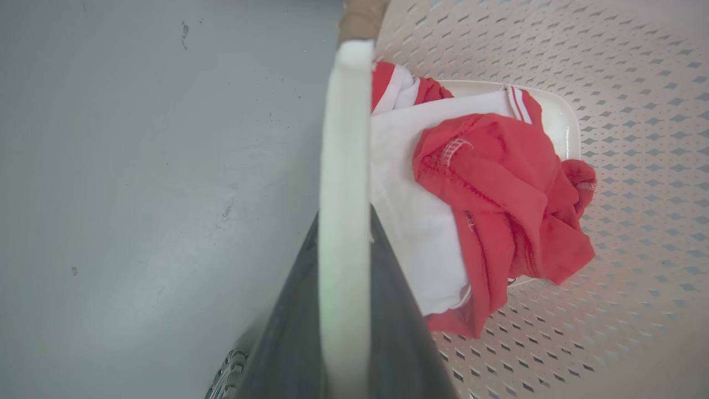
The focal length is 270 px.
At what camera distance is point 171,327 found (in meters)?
0.306

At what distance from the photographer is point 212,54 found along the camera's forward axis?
11.53 inches

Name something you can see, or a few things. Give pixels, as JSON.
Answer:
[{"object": "white side handle", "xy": [347, 138]}]
